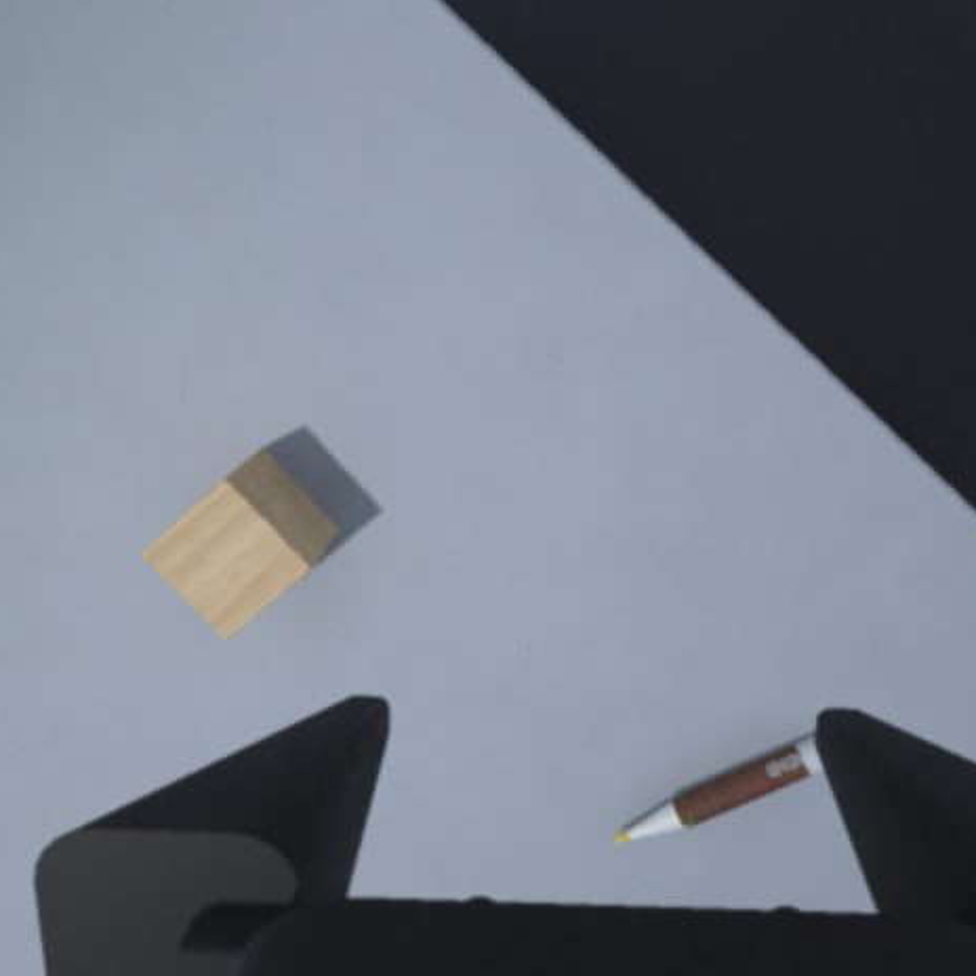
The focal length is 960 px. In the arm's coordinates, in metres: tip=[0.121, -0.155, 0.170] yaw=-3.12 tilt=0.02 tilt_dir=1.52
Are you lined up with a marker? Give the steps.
Marker: pixel (730, 791)
Spot straight below the gripper: (577, 420)
Offset right in the picture ≈ 0.076 m
Offset up in the picture ≈ -0.174 m
Picture right, in the arm's axes = (cos(yaw), sin(yaw)) = (cos(-3.12), sin(-3.12)) = (-1.000, -0.022)
Picture up, in the arm's axes = (-sin(yaw), cos(yaw)) = (0.022, -1.000)
Move = offset right * picture right + offset up * picture up = 0.076 * (-1.000, -0.022) + (-0.174) * (0.022, -1.000) = (-0.080, 0.172) m
Goal = tip + move = (0.121, -0.155) + (-0.080, 0.172) = (0.041, 0.017) m
Length of the move = sqrt((-0.080)^2 + 0.172^2) = 0.190 m
Lined up (within 0.02 m)? 0.190 >= 0.02, so no
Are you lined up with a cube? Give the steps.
Cube: pixel (242, 545)
Spot straight below the gripper: (577, 420)
Offset right in the picture ≈ -0.134 m
Offset up in the picture ≈ -0.043 m
Picture right, in the arm's axes = (cos(yaw), sin(yaw)) = (cos(-3.12), sin(-3.12)) = (-1.000, -0.022)
Picture up, in the arm's axes = (-sin(yaw), cos(yaw)) = (0.022, -1.000)
Move = offset right * picture right + offset up * picture up = -0.134 * (-1.000, -0.022) + (-0.043) * (0.022, -1.000) = (0.133, 0.046) m
Goal = tip + move = (0.121, -0.155) + (0.133, 0.046) = (0.254, -0.109) m
Length of the move = sqrt(0.133^2 + 0.046^2) = 0.141 m
Lined up (within 0.02 m)? 0.141 >= 0.02, so no
